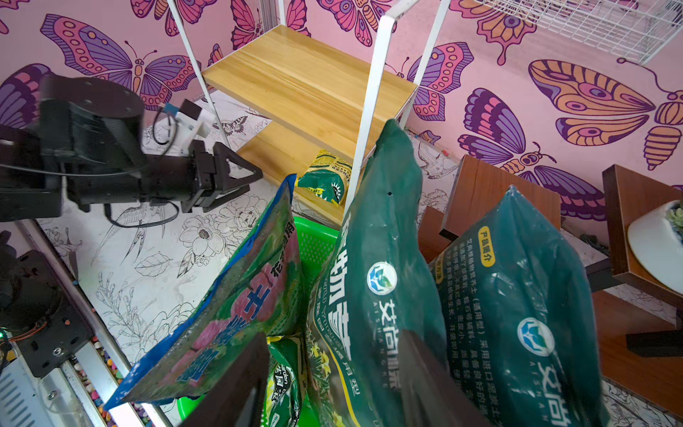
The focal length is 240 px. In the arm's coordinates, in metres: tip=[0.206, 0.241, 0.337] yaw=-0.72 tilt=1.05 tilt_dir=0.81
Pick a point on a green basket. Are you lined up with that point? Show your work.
Green basket: at (316, 236)
Spot straight below the gripper: (323, 366)
Offset right in the image ≈ -0.015 m
Offset up in the image ≈ 0.175 m
Image right, in the arm's axes = (cos(yaw), sin(yaw)) = (cos(-0.72), sin(-0.72)) = (0.752, -0.659)
Image up, in the arm's axes = (-sin(yaw), cos(yaw)) = (0.659, 0.752)
Move = offset right * image right + offset up * image up = -0.015 * (0.752, -0.659) + 0.175 * (0.659, 0.752) = (0.104, 0.141) m
Target = tip + move = (0.206, 0.241) + (0.104, 0.141) = (0.310, 0.382) m
Length of the move = sqrt(0.104^2 + 0.141^2) = 0.175 m
Lined up (within 0.02 m)? 0.175 >= 0.02, so no
